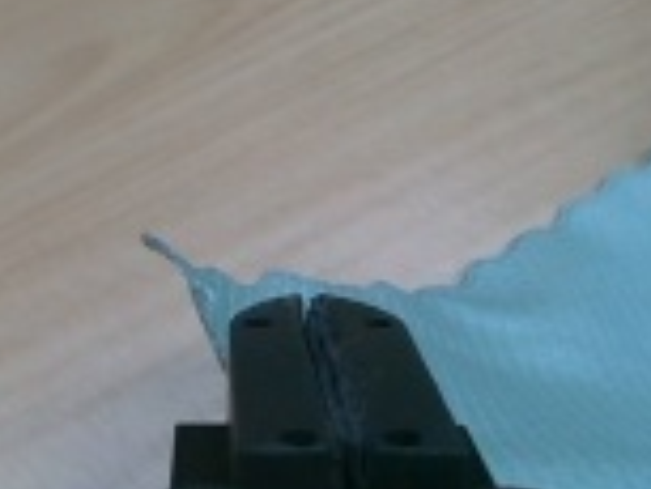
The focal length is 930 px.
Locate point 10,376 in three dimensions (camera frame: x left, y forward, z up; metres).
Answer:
(0.057, 0.161, -0.024)

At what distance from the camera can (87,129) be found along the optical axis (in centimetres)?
20.2

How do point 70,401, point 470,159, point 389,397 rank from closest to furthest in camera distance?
point 389,397, point 70,401, point 470,159

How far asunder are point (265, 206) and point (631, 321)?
2.91 inches

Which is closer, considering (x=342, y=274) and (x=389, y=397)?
(x=389, y=397)

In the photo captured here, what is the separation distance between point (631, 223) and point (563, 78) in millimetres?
47

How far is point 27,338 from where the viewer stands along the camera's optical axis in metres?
0.166

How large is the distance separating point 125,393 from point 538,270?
0.083 m

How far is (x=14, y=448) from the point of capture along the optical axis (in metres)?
0.152

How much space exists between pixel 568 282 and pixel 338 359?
102 mm

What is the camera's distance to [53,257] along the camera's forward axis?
179 mm

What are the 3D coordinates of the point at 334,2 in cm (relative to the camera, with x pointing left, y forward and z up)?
(-0.1, 23.8, 6.0)

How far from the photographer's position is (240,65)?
0.219 m

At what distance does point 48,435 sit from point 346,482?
9.3 cm

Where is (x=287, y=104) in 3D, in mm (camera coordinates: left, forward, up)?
(9, 213, 31)

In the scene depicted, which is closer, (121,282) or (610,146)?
(121,282)

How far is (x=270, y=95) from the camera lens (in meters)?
0.214

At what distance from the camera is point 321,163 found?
0.202m

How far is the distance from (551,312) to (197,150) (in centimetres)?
8.1

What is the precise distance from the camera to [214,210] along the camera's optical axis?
191 millimetres

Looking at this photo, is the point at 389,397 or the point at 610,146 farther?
the point at 610,146

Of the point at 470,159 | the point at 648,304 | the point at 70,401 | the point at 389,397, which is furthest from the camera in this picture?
the point at 470,159

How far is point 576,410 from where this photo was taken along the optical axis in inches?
6.13
